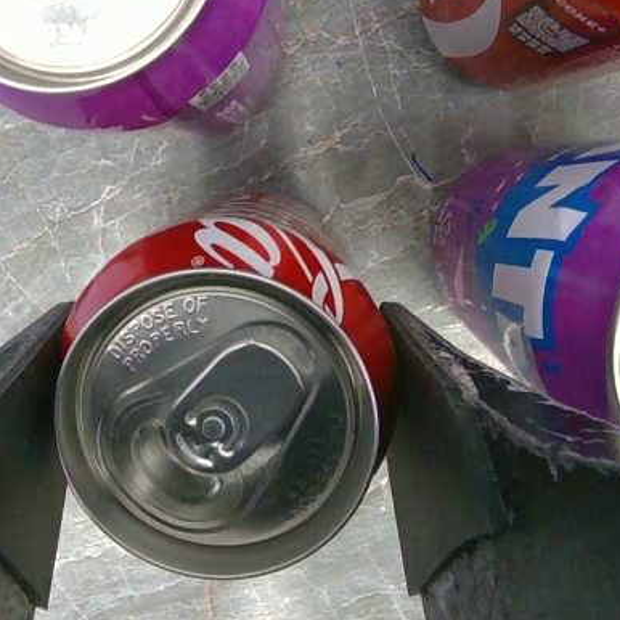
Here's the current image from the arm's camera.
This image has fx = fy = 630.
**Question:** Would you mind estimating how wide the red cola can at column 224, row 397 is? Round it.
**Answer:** approximately 0.06 m

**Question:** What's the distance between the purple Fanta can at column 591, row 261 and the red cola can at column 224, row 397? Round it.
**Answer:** approximately 0.06 m

